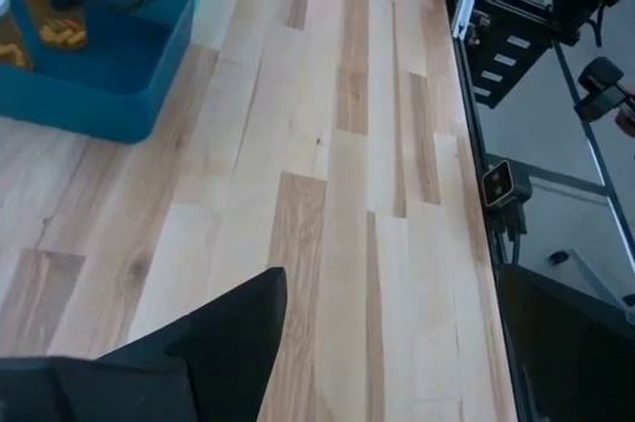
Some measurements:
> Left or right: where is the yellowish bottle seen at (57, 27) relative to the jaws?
left
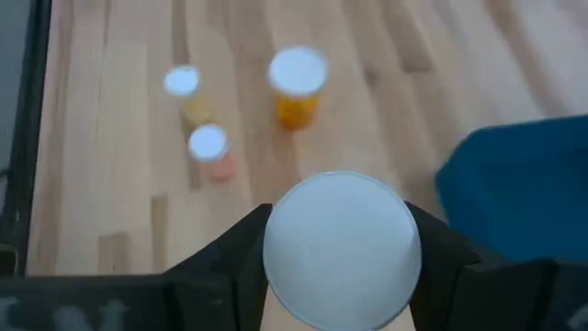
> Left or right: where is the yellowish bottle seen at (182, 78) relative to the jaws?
left
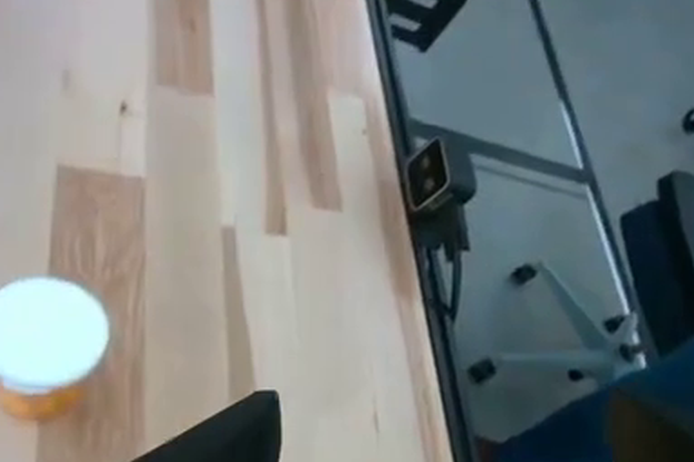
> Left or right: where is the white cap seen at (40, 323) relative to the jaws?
left
